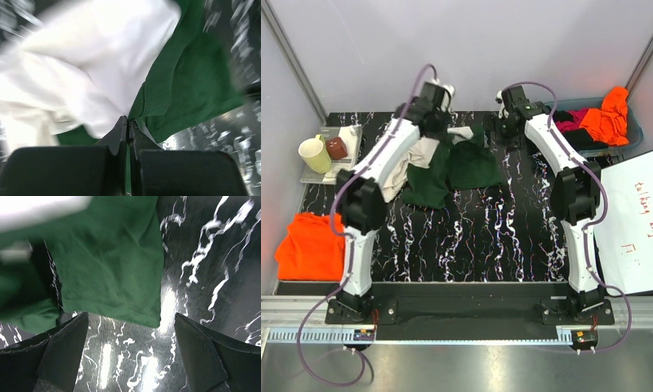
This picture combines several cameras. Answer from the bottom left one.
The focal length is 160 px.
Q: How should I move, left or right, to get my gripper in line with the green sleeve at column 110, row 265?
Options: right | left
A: left
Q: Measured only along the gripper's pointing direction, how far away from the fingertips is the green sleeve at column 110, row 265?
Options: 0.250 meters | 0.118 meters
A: 0.118 meters
